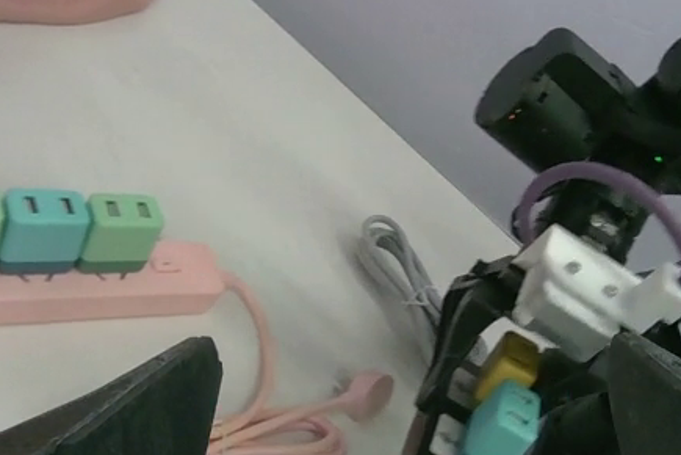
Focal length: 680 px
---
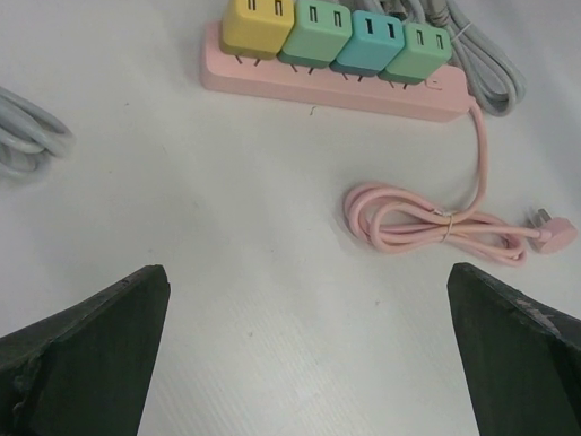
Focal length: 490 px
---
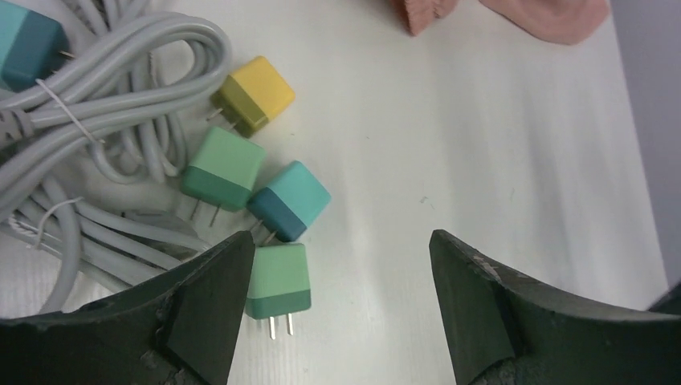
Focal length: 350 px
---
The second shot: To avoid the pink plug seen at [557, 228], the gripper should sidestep left.
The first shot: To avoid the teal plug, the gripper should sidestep left.
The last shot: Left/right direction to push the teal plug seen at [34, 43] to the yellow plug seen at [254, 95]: right.
